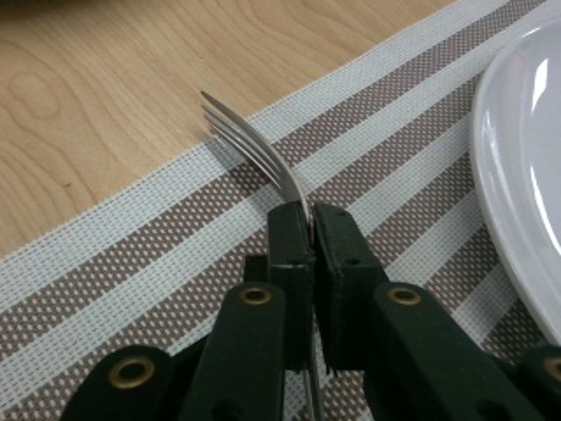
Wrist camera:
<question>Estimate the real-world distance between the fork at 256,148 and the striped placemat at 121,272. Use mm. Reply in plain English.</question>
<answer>The striped placemat at 121,272 lies at a distance from the fork at 256,148 of about 55 mm.</answer>
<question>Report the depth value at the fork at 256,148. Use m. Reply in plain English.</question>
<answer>The fork at 256,148 has a depth from the camera of 0.121 m.</answer>
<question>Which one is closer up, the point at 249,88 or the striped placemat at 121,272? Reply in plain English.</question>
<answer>Between the point at 249,88 and the striped placemat at 121,272, the one more in the foreground is the striped placemat at 121,272.</answer>
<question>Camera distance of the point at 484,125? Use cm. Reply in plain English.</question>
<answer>The camera is separated from the point at 484,125 by 12.9 cm.</answer>
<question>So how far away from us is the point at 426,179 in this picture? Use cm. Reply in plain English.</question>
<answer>The z-distance from the camera to the point at 426,179 is 13.8 cm.</answer>
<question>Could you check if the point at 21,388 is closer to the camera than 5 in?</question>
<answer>yep</answer>
